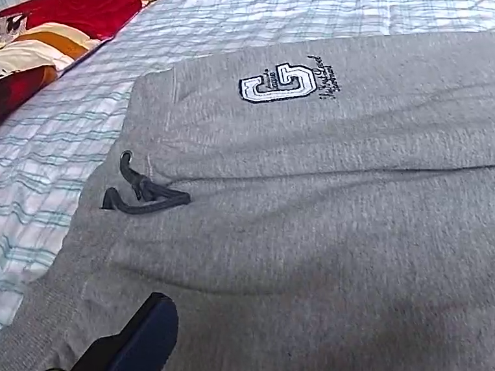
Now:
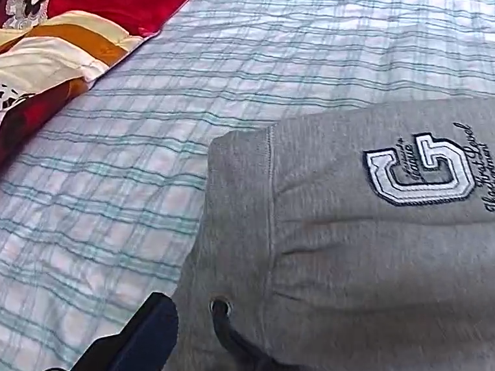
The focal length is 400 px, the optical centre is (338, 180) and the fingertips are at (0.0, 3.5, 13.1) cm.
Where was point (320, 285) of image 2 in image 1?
[191, 141]
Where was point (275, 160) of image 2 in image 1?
[176, 86]
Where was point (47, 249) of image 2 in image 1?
[21, 163]
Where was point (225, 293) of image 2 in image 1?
[130, 149]
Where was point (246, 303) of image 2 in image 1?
[141, 152]
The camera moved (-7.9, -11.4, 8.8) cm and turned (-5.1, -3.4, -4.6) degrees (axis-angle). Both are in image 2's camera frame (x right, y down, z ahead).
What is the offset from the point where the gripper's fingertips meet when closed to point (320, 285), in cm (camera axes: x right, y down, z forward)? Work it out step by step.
In image 1: (191, 141)
Lens distortion: small
Without the rotation = (191, 141) rotated by (5.1, 3.4, 4.6) degrees = (221, 95)
Shift in y = 95 - 285 = -190 px
Pixels from centre = 95 - 180 = -85 px
Depth = (focal length × move down - pixels from centre × move ahead) / shift = (400 × (-11.4) - (-85) × 8.8) / (-190) = (-4560 - (-748)) / (-190) = -3812 / (-190) = 20.1 cm
Right of the camera = (x - centre x) × depth / focal length = (320 - 338) × 20.1 / 400 = -0.9 cm
Down from the camera = (y - centre y) × depth / focal length = (285 - 180) × 20.1 / 400 = 5.3 cm
From the fingertips = (right, down, depth) - fingertips = (-0.9, 5.3, 20.1) - (0.0, 3.5, 13.1) = (-0.9, 1.8, 7.0) cm
Would the fingertips close on that exact spot? no
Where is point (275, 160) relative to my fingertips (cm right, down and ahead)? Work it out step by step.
In image 1: (176, 86)
Lens distortion: too large to triangulate
Depth by eye ≈ 24.7 cm
Right of the camera = (x - centre x) × depth / focal length = (275 - 338) × 24.7 / 400 = -3.9 cm
Down from the camera = (y - centre y) × depth / focal length = (160 - 180) × 24.7 / 400 = -1.2 cm
From the fingertips = (right, down, depth) - fingertips = (-3.9, -1.2, 24.7) - (0.0, 3.5, 13.1) = (-3.9, -4.7, 11.6) cm
Would the fingertips close on that exact spot? no
